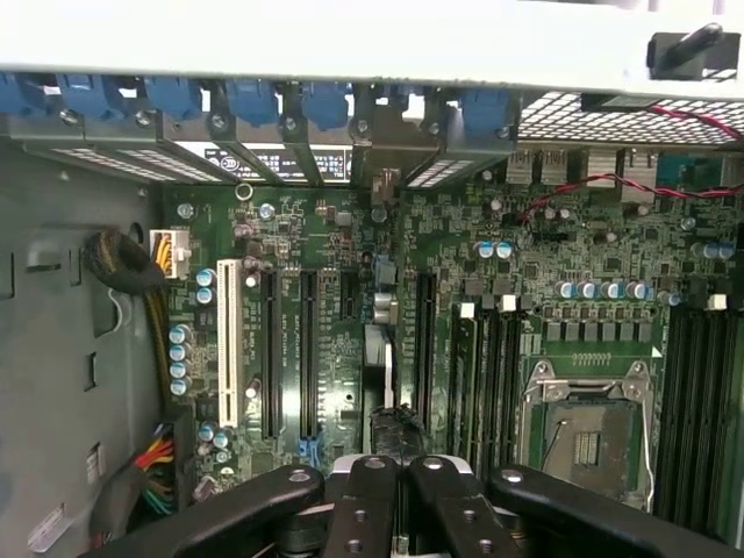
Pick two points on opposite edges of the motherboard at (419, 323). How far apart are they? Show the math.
Physical size ≈ 31.1 cm
Edges: (170, 311), (734, 339)
Apparent size = √((734 - 170)² + (339 - 311)²) = 565 px
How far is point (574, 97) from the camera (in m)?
0.145
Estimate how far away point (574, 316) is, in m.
0.251
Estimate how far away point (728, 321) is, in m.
0.252
